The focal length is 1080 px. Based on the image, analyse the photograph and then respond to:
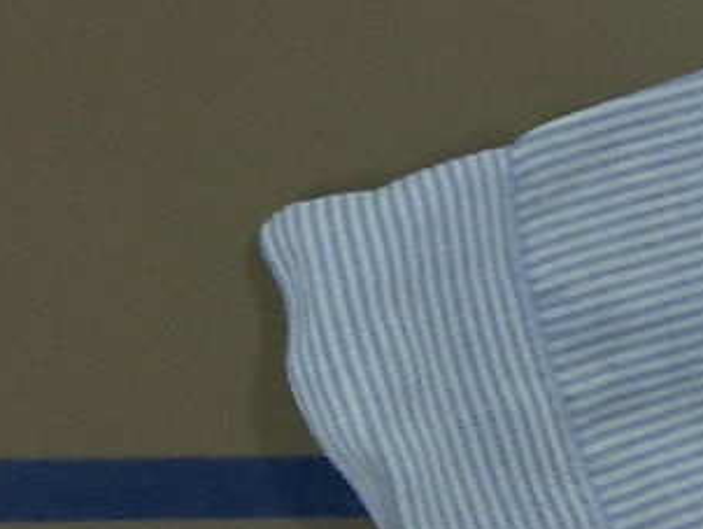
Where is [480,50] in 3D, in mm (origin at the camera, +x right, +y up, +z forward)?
(22, 37, 183)

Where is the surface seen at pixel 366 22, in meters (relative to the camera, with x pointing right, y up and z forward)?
(0.003, 0.041, 0.184)

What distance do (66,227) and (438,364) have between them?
6.5 cm

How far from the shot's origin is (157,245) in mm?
184

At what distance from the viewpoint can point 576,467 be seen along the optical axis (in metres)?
0.175

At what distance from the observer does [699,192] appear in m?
0.179

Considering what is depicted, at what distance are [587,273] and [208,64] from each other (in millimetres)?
72

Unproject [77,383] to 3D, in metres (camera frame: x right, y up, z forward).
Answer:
(-0.044, -0.019, 0.184)

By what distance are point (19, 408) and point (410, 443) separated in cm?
6.4

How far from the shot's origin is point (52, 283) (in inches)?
7.28

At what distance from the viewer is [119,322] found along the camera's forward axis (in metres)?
0.184

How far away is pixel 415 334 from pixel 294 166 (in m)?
0.035

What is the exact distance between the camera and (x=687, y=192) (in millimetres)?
179

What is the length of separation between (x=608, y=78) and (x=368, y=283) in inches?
2.15

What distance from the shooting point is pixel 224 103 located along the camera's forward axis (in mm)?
185

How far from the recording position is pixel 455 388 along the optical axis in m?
0.176

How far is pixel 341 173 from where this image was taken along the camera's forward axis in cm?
18.4
